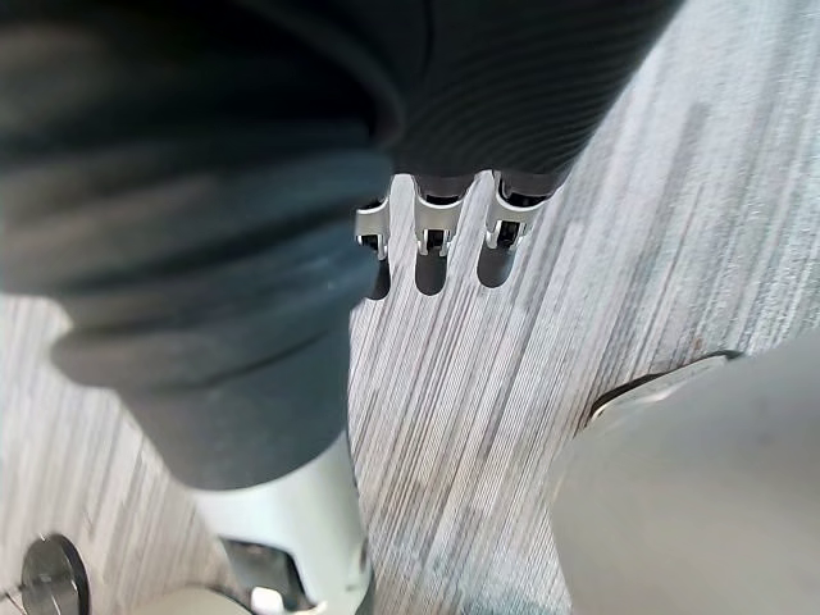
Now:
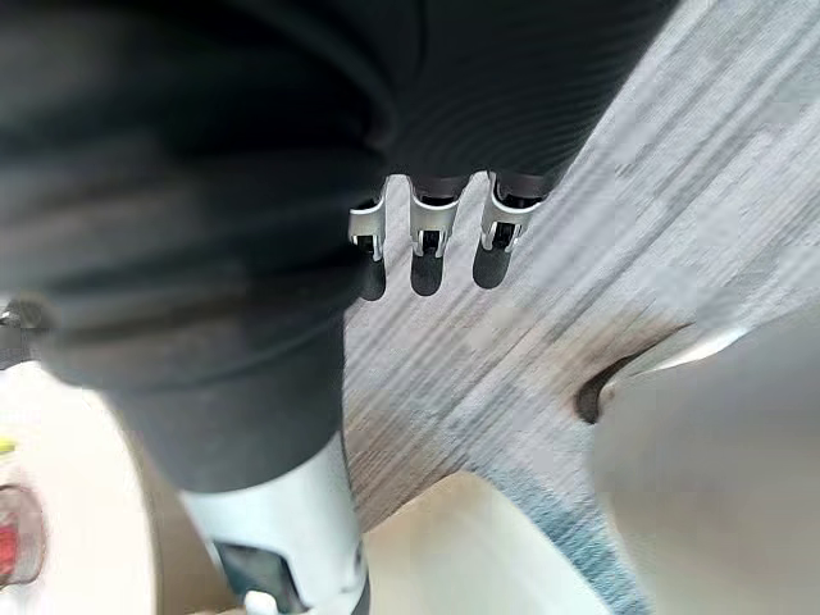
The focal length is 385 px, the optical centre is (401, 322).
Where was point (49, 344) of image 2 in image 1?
on the gripper
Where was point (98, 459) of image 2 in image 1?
out of view
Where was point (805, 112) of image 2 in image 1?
[601, 191]
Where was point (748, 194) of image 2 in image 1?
[584, 277]
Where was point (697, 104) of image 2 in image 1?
hidden
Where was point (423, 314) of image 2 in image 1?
[371, 465]
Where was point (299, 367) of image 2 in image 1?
on the gripper
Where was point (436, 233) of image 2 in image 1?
on the gripper
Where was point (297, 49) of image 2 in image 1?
on the gripper
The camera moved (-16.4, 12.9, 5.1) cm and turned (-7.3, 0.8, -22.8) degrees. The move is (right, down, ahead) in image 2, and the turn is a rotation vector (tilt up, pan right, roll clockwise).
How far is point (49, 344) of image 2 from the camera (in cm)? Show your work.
Match in image 1: it moves with the camera, so can't triangulate
Depth by eye ≈ 4.7 cm
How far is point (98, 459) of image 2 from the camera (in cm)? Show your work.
Match in image 1: out of view, so can't triangulate
Depth by eye ≈ 49.4 cm
